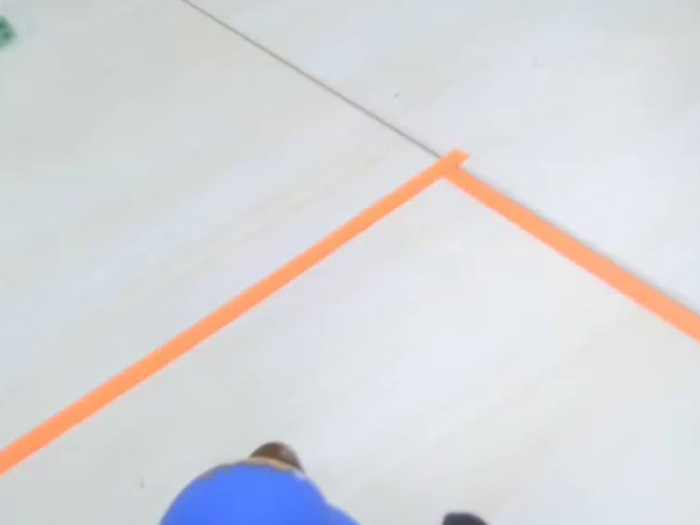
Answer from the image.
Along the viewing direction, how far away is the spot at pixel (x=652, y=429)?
0.178 metres

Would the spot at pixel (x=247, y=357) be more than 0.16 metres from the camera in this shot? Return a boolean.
true

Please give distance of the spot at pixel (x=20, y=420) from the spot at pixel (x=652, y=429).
0.198 metres

